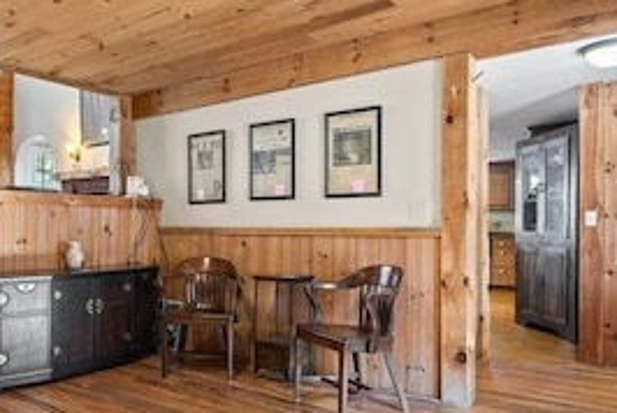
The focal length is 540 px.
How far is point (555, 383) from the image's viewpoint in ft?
12.9

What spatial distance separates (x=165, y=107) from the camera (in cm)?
477

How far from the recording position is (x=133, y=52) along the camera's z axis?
3.84 m

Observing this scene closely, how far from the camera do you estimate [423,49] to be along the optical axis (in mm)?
3593

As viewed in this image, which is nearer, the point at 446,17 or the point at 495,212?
the point at 446,17

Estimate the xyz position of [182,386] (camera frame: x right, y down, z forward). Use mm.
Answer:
(-871, 1212, 3502)

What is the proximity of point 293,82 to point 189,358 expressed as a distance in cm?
229

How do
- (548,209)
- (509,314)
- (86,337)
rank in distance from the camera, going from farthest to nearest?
(509,314), (548,209), (86,337)

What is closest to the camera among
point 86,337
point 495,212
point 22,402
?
point 22,402

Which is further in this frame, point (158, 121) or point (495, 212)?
point (495, 212)

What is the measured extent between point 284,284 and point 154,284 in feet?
3.80

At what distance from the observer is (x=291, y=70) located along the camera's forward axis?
4.09 metres

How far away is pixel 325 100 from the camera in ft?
13.0

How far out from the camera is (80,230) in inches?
165

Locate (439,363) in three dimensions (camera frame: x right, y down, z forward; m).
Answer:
(0.78, 0.99, 3.49)

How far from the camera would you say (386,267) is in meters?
3.48

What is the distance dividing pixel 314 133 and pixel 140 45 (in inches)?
53.9

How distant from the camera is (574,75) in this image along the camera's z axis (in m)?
4.44

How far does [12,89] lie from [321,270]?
774cm

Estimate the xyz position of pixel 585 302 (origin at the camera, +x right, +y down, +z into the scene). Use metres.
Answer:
(2.12, 0.78, 4.58)

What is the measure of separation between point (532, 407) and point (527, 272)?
9.70 ft

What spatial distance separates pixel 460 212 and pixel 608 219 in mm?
1716

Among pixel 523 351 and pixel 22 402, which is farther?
pixel 523 351
